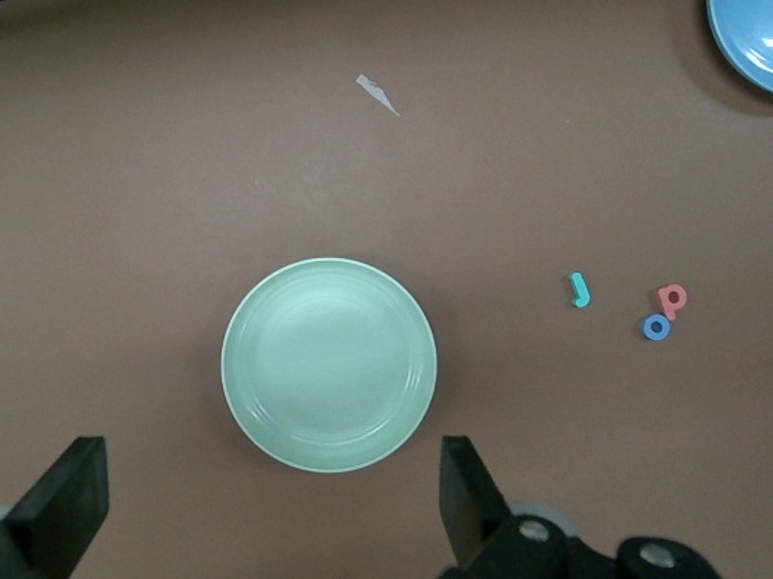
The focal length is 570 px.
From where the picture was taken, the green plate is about 540 mm away.
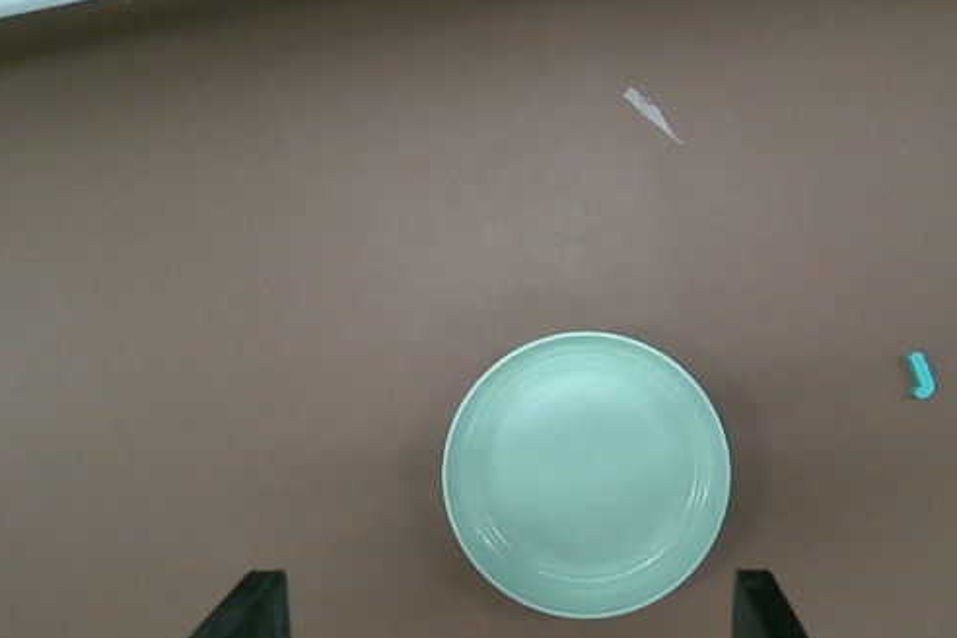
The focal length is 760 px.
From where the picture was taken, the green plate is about 540 mm away.
